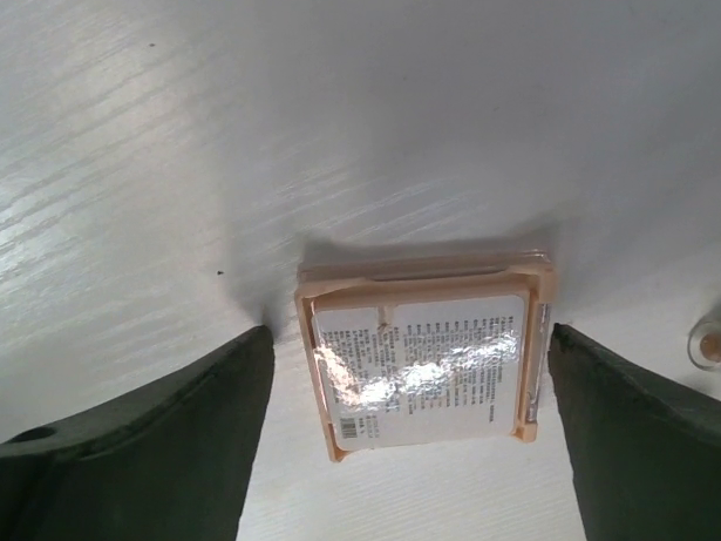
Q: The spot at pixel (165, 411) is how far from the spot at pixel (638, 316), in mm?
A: 135 mm
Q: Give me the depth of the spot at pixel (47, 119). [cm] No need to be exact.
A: 12 cm
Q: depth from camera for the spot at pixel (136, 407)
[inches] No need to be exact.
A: 4 in
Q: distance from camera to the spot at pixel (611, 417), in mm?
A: 96 mm
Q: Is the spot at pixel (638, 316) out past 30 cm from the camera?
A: no
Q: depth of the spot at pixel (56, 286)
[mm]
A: 146 mm
